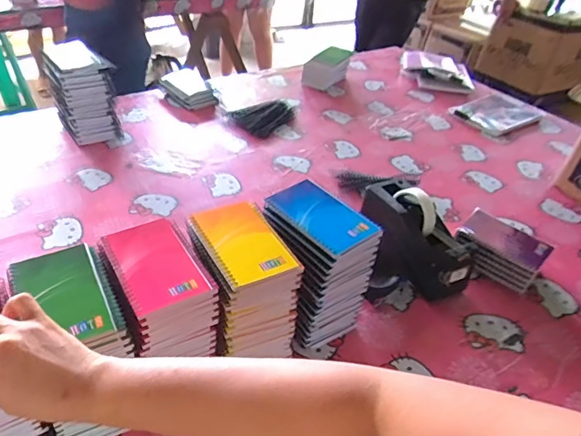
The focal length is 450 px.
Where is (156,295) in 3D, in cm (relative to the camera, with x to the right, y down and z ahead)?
(-14.0, 8.0, 45.1)

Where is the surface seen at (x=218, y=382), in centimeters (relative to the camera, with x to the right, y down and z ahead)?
(-5.4, 12.0, 32.0)

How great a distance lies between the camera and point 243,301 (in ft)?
1.643

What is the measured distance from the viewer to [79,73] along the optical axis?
2.967 feet

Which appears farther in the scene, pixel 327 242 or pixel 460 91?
pixel 460 91

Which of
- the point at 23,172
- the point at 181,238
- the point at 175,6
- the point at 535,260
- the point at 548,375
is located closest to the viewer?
the point at 181,238

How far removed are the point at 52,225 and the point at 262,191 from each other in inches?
15.49

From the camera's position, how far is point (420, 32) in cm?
248.3

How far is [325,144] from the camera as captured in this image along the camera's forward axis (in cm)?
108.0

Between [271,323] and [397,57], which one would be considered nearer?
[271,323]

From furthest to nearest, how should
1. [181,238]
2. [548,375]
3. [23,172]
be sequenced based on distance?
[23,172]
[548,375]
[181,238]

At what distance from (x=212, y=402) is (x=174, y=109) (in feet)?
3.107

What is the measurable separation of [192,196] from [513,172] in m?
0.717

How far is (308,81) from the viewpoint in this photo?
136.4cm

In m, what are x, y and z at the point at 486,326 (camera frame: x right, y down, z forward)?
(0.288, 0.163, 0.701)

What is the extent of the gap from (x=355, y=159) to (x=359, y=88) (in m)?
0.401

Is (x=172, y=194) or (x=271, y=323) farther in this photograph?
(x=172, y=194)

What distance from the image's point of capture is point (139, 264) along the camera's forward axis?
18.88 inches

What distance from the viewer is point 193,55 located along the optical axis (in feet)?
7.598

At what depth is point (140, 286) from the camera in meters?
0.458

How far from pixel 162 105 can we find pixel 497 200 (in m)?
0.807

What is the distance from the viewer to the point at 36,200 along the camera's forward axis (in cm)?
80.0

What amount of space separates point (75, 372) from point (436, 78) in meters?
1.341
